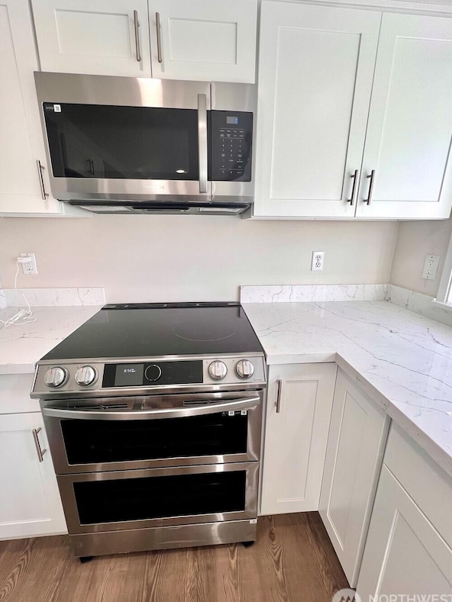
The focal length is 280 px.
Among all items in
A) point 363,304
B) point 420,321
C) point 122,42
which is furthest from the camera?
point 363,304

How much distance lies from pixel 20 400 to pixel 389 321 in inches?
66.3

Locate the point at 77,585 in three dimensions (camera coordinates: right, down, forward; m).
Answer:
(-0.62, 1.18, 1.16)

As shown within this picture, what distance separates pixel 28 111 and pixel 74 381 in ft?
3.50

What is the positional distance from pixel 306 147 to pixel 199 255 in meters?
0.77

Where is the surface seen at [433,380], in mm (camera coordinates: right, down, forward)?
(673, 257, 902)

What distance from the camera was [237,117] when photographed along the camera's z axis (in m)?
1.11

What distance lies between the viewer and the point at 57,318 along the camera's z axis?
56.4 inches

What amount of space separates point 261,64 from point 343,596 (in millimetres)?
2175

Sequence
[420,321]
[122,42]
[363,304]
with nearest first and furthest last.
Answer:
[122,42]
[420,321]
[363,304]

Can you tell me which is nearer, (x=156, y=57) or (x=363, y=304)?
(x=156, y=57)

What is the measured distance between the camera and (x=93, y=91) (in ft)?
3.43

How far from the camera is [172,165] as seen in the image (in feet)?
3.71

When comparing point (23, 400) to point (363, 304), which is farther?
point (363, 304)

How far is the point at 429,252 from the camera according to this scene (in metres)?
1.47

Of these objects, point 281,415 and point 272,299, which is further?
point 272,299

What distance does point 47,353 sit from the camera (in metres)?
1.06

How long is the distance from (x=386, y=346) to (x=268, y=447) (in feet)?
2.15

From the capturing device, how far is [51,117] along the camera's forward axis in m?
1.06

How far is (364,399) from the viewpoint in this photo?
3.15ft

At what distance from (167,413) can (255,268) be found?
38.3 inches

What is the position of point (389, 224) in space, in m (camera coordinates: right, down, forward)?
(0.99, -0.46, 1.67)

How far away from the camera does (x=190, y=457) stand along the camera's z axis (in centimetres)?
110
